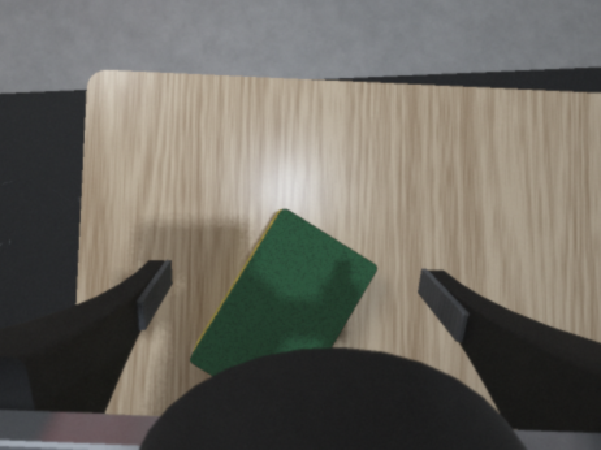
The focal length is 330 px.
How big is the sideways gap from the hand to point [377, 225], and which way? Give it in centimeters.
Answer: right by 6.6 cm
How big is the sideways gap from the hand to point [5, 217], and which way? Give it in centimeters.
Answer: left by 18.8 cm
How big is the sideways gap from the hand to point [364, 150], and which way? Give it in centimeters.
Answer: right by 5.7 cm
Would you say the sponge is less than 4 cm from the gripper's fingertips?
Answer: no
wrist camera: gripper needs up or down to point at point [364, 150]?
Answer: up
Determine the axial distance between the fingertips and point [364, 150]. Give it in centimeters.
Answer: 12.7 cm
